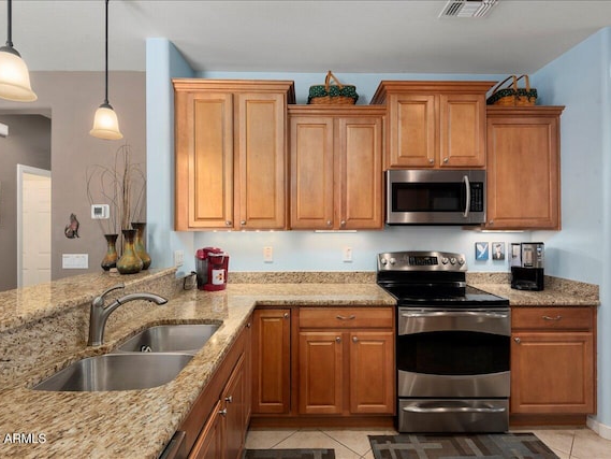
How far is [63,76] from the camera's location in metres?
3.07

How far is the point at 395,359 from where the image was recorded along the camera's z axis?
2.45m

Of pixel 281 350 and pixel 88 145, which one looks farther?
pixel 88 145

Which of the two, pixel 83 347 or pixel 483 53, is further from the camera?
pixel 483 53

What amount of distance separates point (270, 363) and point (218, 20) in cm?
226

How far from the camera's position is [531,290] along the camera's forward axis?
276 cm

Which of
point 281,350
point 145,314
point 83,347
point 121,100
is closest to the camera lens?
point 83,347

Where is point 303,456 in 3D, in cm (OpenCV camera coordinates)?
(-1, 138, 222)

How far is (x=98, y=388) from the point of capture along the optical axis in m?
1.39

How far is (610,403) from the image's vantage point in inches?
93.4

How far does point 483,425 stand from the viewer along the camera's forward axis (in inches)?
94.2

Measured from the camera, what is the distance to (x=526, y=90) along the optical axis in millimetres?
2805

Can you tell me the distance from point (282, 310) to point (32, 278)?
11.3ft

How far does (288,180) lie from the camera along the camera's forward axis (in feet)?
9.12

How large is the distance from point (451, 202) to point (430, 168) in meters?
0.31

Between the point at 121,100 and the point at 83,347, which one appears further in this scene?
the point at 121,100

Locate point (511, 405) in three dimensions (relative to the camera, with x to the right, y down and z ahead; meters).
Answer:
(1.40, 1.20, 2.44)

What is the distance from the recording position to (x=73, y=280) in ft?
6.64

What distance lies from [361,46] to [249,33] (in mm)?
803

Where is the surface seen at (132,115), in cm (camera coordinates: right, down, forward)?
(-142, -94, 304)

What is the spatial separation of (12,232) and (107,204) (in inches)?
69.3

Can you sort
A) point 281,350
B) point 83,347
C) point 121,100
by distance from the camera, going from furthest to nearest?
point 121,100
point 281,350
point 83,347

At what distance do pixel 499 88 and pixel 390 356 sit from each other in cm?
246
